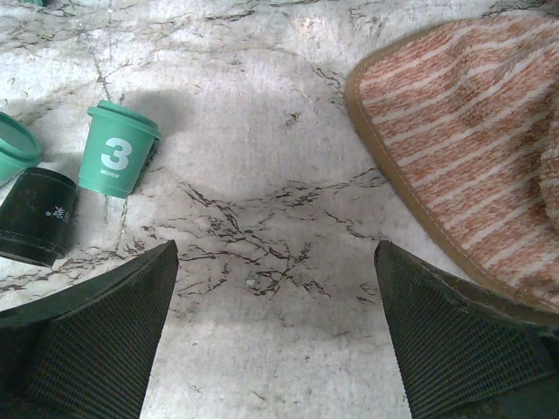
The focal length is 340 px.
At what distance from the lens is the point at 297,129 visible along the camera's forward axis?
194 millimetres

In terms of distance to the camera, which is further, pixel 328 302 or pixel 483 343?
pixel 328 302

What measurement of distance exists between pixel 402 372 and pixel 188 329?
4.06 inches

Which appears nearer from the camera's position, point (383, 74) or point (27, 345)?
point (27, 345)

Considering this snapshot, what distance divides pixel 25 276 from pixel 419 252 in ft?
0.676

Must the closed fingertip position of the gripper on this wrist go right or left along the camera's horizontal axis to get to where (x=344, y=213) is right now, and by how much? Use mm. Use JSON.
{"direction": "right", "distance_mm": 39}

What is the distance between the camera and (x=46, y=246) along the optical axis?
0.156m

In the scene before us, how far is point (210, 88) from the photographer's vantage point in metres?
0.201

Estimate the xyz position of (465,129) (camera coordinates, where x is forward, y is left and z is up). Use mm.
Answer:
(188, -102, 45)

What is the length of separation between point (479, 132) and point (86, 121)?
221mm

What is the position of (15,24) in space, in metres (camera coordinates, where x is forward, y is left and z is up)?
(0.212, 0.166, 0.116)

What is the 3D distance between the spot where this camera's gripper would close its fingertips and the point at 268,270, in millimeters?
31

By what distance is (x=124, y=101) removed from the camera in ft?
0.654

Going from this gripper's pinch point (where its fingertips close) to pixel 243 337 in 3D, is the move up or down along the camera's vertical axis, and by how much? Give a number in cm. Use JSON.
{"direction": "down", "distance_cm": 4.5}

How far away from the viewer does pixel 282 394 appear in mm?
164

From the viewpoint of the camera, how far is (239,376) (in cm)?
16.6

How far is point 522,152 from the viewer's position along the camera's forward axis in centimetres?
17.7

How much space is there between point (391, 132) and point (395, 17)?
81mm

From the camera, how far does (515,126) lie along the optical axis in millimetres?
172

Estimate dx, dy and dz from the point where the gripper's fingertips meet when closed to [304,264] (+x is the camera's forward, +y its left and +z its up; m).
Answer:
(0.029, -0.018, -0.010)

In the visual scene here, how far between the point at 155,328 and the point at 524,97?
19.1 cm

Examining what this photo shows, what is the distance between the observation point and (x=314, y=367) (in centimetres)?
16.7

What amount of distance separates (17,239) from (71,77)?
0.107 m

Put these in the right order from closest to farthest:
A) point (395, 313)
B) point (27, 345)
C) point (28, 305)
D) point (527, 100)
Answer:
1. point (27, 345)
2. point (28, 305)
3. point (395, 313)
4. point (527, 100)

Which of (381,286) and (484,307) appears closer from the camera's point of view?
(484,307)

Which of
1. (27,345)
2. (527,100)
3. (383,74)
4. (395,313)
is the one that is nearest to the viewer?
(27,345)

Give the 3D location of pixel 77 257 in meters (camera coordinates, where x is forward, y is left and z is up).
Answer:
(0.179, 0.108, -0.024)
